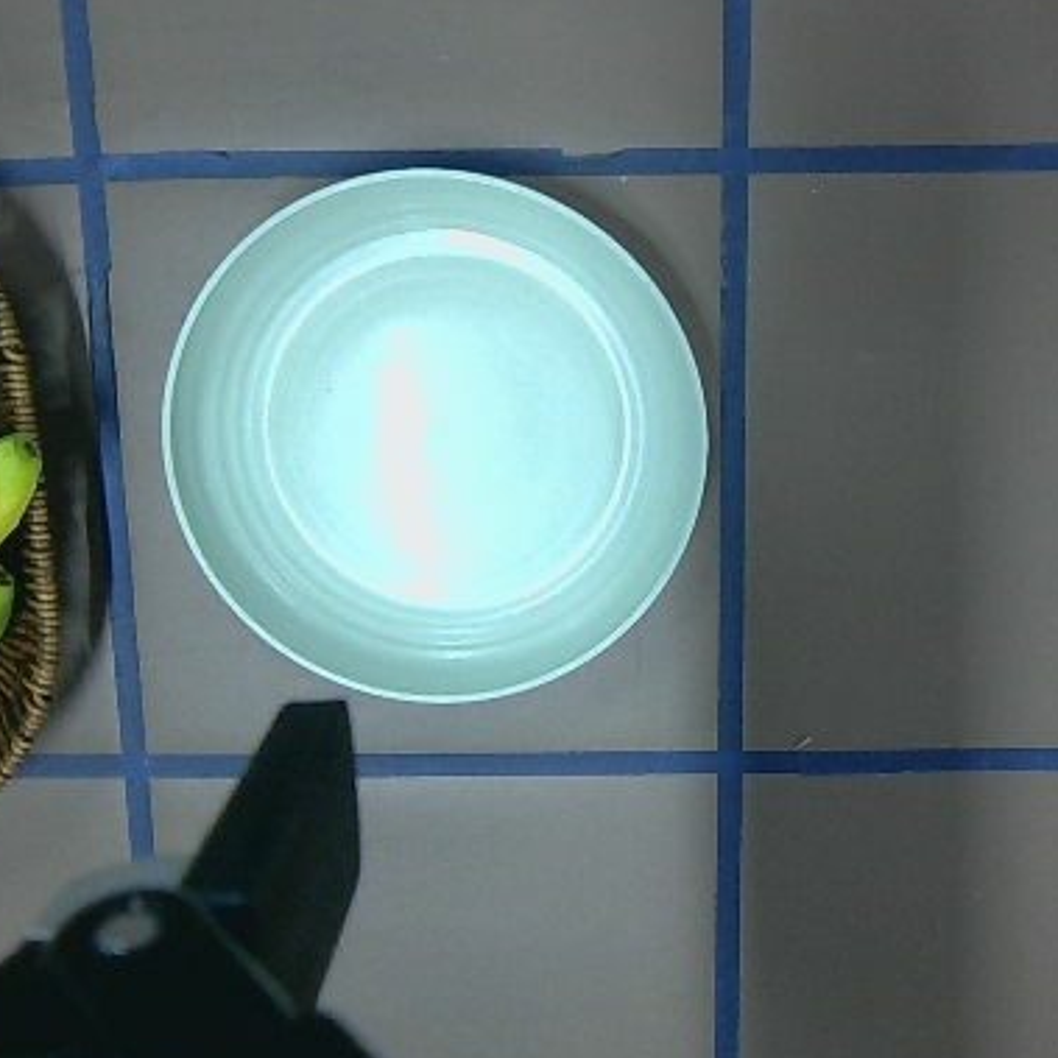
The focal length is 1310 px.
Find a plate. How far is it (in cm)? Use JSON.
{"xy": [439, 417], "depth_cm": 49.4}
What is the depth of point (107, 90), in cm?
47.8
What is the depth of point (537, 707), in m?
0.521
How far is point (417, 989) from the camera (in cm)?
54.5
